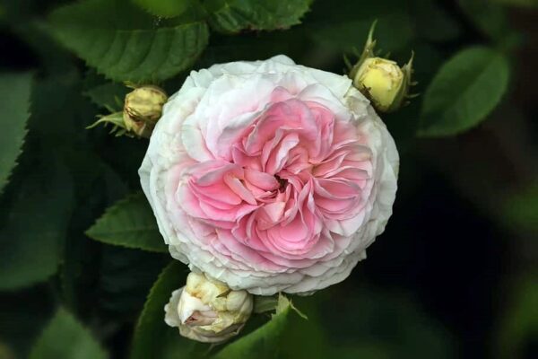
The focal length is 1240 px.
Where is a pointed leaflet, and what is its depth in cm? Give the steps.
Position in the image: (464, 91)
Edge pixels: (421, 135), (500, 54)
Size in pixels = √((500 − 421)² + (135 − 54)²) = 113 px
Real size ≈ 4.1 cm
Depth = focal length × real size / size in pixels = 1240 × 4.1 / 113 = 45.0 cm
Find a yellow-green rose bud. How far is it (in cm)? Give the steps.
Position in the image: (208, 310)
Edge pixels: (164, 307), (251, 312)
Size in pixels = √((251 − 164)² + (312 − 307)²) = 87 px
Real size ≈ 2.6 cm
Depth = focal length × real size / size in pixels = 1240 × 2.6 / 87 = 37.1 cm
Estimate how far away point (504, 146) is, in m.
0.58
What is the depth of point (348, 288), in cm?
52.0
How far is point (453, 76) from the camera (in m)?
0.45
